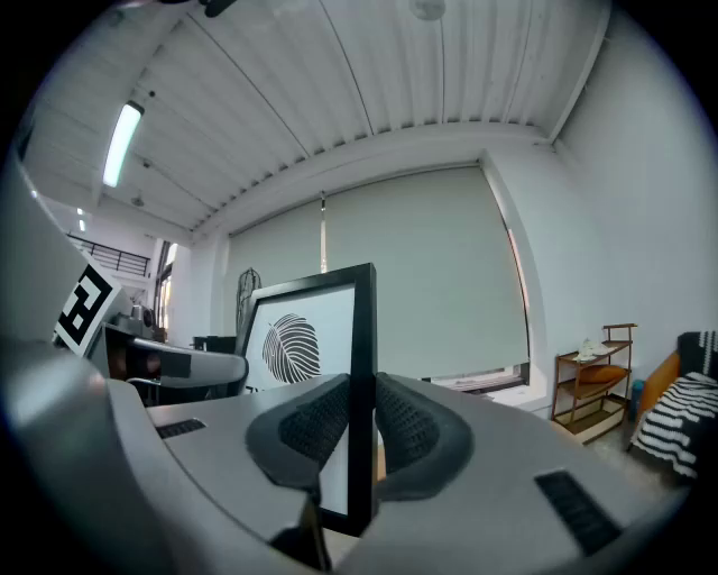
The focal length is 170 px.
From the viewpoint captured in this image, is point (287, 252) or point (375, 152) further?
point (287, 252)

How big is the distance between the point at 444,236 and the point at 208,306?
3.39m

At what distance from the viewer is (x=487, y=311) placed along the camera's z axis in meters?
1.31

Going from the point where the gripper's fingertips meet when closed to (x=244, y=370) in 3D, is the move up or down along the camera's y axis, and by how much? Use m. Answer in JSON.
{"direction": "down", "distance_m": 0.027}

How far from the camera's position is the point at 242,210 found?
85.46 inches

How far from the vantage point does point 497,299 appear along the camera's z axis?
4.242ft

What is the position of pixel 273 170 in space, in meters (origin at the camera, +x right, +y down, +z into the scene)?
(-1.201, -1.599, 1.911)

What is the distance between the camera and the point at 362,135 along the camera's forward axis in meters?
1.59

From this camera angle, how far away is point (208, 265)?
2.34m

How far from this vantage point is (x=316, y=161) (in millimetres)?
1780

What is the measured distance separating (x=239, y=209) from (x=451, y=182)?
9.495ft

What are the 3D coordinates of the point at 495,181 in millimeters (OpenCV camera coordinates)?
(1423, -1118, 1350)

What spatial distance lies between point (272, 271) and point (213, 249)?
4.770 feet

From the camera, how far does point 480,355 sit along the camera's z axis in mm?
1262

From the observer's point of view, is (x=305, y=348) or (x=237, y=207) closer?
(x=305, y=348)

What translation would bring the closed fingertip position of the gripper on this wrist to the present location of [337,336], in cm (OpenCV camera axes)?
(-1.0, -1.7, 1.5)

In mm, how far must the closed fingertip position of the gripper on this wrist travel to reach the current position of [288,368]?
55

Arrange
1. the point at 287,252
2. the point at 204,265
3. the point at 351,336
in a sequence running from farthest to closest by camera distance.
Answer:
the point at 204,265, the point at 287,252, the point at 351,336

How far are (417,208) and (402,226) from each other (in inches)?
10.63

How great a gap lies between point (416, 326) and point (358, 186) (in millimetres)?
1728

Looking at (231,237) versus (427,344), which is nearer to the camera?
(427,344)

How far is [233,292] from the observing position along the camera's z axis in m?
2.29

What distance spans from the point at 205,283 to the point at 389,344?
302.4cm

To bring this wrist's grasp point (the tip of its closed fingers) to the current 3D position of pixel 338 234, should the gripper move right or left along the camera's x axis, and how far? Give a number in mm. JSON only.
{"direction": "left", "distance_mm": 250}

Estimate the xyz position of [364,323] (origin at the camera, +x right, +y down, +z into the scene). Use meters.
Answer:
(0.002, 0.026, 0.119)

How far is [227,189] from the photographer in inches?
79.19

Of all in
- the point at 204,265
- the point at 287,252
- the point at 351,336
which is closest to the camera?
the point at 351,336
